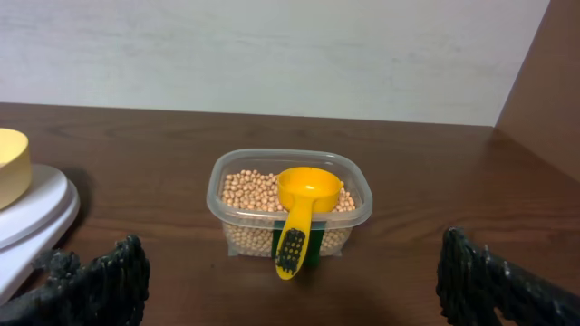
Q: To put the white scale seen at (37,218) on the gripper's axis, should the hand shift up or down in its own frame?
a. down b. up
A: a
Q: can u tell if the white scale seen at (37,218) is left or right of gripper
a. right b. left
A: b
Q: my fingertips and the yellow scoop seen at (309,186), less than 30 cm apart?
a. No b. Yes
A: b
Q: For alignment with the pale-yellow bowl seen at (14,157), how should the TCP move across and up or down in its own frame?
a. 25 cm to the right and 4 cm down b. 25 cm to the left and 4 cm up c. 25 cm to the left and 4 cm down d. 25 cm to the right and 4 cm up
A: c
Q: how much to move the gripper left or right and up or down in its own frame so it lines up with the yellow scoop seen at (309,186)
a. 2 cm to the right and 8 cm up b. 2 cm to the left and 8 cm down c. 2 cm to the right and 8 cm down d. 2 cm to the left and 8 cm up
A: c
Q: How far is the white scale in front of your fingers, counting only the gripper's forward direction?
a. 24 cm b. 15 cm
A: b
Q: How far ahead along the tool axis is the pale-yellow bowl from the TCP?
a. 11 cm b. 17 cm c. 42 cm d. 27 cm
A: b
